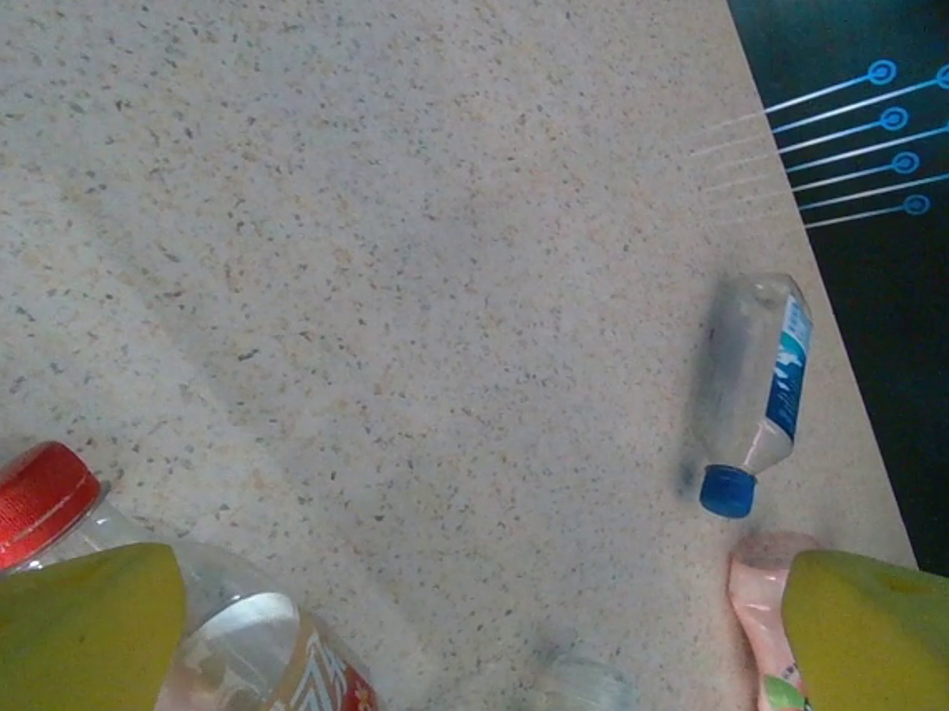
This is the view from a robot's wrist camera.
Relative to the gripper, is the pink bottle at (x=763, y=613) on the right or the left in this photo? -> Right
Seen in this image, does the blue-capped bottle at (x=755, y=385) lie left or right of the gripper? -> Right
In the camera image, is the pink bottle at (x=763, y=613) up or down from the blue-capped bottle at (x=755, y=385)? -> Down
